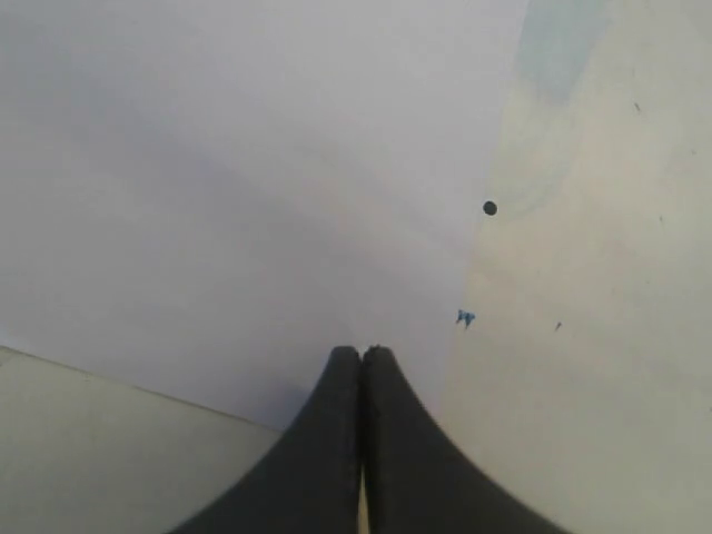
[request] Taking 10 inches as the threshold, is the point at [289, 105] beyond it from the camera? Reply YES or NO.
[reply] NO.
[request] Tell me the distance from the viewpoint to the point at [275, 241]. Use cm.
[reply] 12.8 centimetres.
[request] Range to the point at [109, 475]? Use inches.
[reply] 4.2 inches.
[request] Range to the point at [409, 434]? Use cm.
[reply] 8.2 centimetres.
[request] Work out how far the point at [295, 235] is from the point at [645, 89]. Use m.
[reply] 0.129 metres.
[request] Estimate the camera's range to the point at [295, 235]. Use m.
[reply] 0.130 metres.
